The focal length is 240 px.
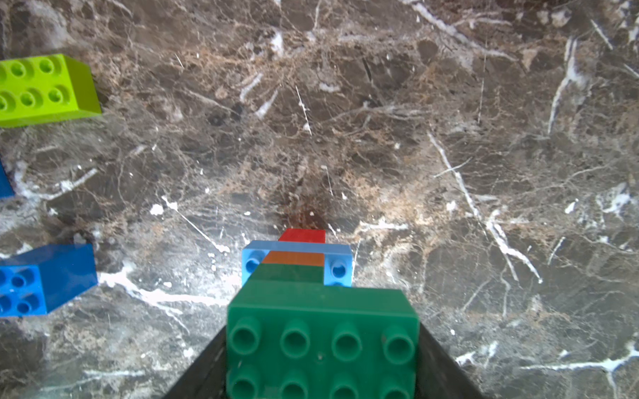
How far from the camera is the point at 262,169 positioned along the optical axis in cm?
18.7

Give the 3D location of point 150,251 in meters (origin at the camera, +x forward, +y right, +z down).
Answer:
(0.190, -0.134, 0.039)

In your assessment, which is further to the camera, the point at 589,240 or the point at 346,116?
the point at 589,240

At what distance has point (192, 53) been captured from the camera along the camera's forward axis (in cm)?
17.2

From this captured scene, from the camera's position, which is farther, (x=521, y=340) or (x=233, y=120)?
(x=521, y=340)

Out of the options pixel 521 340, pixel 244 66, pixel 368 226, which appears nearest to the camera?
pixel 244 66

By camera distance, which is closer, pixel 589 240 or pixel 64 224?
pixel 64 224

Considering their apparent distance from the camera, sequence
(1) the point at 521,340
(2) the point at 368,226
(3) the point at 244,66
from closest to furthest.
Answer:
(3) the point at 244,66 < (2) the point at 368,226 < (1) the point at 521,340

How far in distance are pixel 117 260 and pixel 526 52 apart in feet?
1.187

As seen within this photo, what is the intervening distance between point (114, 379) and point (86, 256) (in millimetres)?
105

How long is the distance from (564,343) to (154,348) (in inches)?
15.22

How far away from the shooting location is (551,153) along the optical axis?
0.203m

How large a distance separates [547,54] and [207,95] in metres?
0.271

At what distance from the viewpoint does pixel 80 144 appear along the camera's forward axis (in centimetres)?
17.5

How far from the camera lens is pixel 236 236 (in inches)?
7.62

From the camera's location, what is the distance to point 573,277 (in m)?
0.223

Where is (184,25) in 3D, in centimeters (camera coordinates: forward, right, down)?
(16.9, -9.5, -11.5)

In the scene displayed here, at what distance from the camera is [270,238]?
19.6 cm

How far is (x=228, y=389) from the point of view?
0.252 feet

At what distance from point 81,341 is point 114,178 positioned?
13.1 cm

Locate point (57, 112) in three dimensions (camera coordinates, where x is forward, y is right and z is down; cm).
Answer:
(15.4, -16.8, -5.2)

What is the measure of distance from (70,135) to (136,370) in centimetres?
18.4

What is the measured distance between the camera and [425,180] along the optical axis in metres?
0.198
